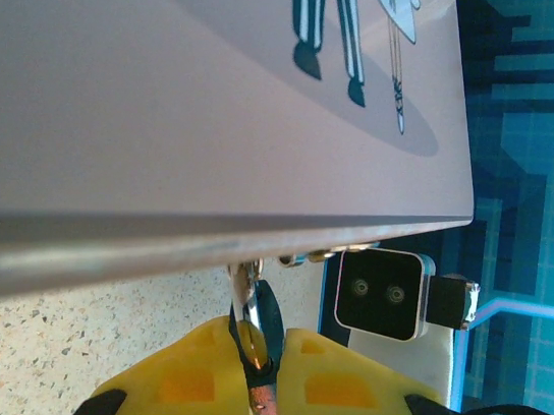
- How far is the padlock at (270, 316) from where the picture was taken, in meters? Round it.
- Approximately 0.08 meters.
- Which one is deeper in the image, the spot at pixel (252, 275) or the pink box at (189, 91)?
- The spot at pixel (252, 275).
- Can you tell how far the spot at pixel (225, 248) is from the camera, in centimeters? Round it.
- Approximately 6 centimeters.
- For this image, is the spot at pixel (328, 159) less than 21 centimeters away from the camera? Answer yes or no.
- Yes.
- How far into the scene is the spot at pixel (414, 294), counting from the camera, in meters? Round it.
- Approximately 0.19 meters.
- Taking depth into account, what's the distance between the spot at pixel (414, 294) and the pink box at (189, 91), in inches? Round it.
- Approximately 6 inches.
